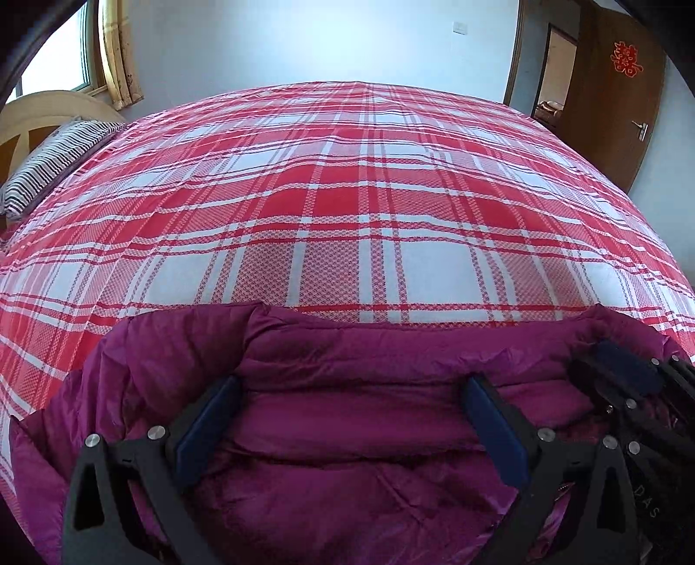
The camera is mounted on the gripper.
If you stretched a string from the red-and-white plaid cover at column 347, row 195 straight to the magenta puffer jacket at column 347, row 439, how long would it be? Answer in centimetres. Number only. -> 16.1
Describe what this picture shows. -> A bedroom is seen from a gripper camera, with a purple quilted garment held in front of a bed covered in red and white plaid, and an open brown door in the background.
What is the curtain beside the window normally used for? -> It is used to block light and give privacy at a window.
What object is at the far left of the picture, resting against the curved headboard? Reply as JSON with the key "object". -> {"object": "striped pillow"}
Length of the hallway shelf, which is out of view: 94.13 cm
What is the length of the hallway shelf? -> 94.13 cm
